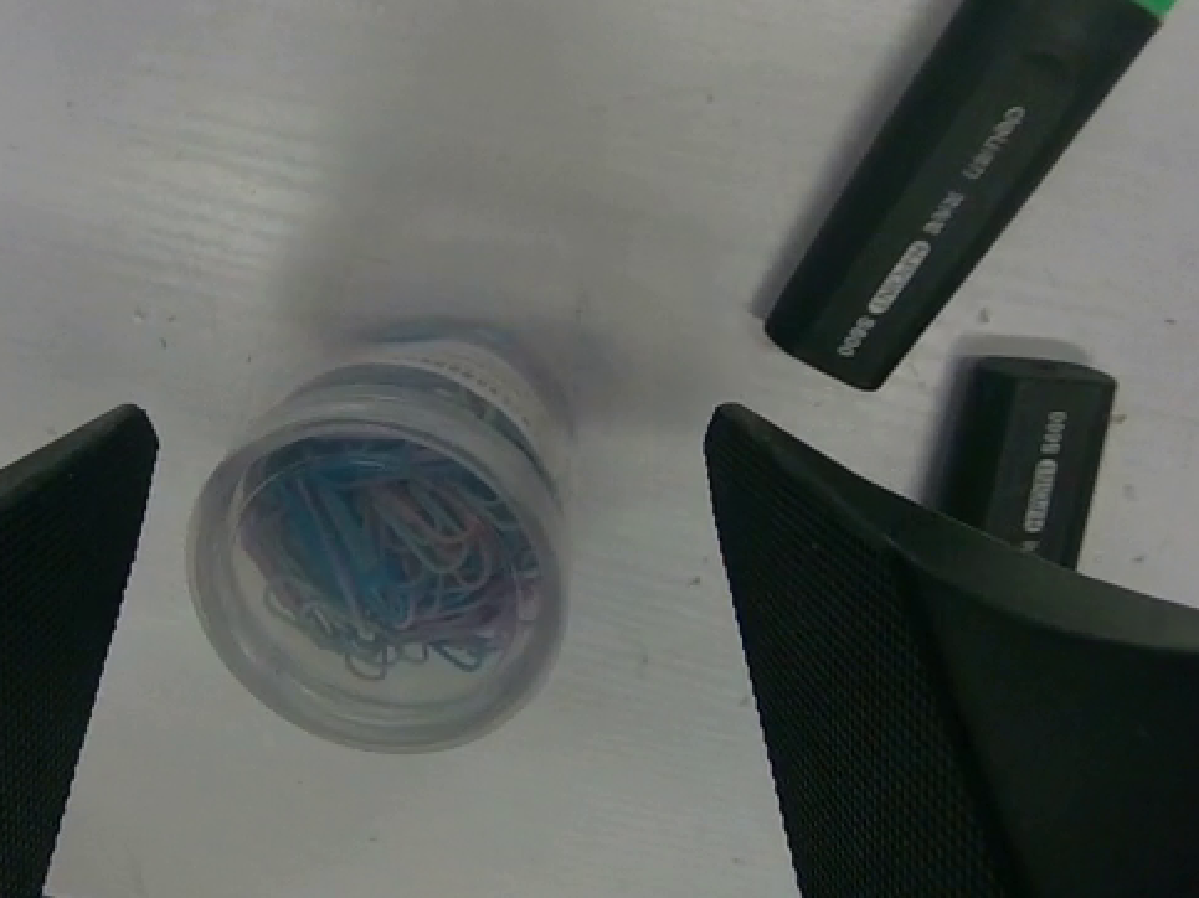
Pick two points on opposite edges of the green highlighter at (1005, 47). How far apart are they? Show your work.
True size ≈ 2.6 cm
Endpoints: (955, 13), (1093, 107)
Apparent size = √((1093 - 955)² + (107 - 13)²) = 167 px
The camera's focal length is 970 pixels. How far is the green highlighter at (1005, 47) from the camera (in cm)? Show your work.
Distance from the camera = focal length × true size / apparent size = 970 × 2.6 / 167 = 15.1 cm
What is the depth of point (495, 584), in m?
0.15
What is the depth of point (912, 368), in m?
0.18
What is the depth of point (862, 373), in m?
0.17
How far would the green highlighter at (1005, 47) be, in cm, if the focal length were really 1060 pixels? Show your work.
Distance from the camera = focal length × true size / apparent size = 1060 × 2.6 / 167 = 16.5 cm
